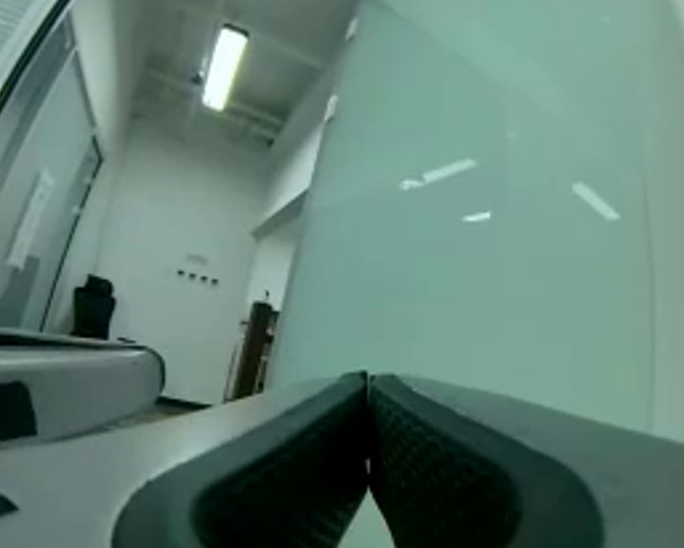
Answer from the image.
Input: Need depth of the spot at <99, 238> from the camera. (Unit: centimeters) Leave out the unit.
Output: 411.1
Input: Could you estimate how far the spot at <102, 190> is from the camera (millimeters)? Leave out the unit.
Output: 4084
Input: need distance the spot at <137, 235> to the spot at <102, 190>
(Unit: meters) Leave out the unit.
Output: 0.638
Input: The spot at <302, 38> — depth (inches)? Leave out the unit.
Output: 128.1
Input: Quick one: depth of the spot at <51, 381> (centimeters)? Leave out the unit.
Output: 11.7
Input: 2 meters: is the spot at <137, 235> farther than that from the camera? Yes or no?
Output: Yes
